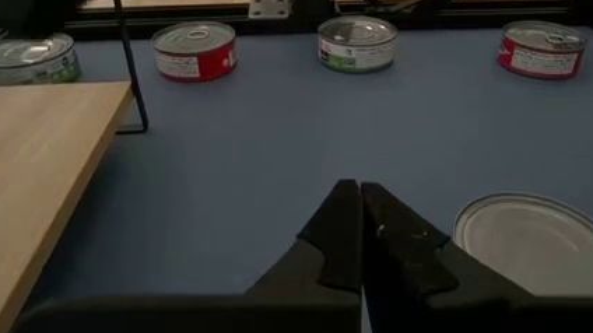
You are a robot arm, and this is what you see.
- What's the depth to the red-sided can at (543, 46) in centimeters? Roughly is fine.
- About 45 centimeters.
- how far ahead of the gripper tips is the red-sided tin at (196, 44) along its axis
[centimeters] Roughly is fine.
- About 36 centimeters.
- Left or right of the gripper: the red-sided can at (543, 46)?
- Right.
